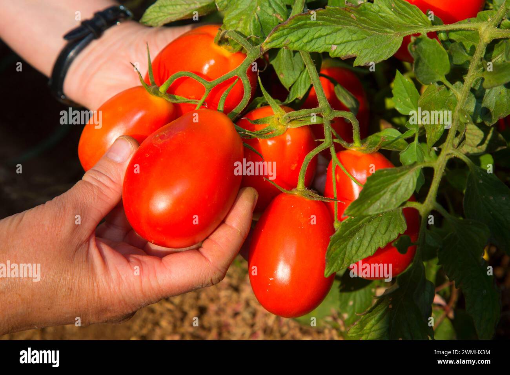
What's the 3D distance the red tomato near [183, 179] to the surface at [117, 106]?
Roughly 6.8 centimeters.
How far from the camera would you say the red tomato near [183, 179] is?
I'd say 34.0 centimeters.
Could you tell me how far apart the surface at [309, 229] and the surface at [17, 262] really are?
15.3 centimeters or so.
